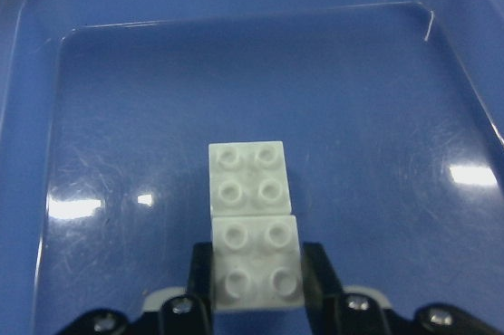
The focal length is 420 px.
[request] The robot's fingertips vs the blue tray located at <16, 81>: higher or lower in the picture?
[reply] In the picture, the robot's fingertips appear lower than the blue tray located at <16, 81>.
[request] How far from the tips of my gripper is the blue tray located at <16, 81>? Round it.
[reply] It's 14 centimetres.
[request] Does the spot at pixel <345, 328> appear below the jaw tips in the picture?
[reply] Yes.
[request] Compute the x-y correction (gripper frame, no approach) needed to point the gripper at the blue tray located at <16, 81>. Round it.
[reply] Go 11 centimetres to the left and 7 centimetres up.
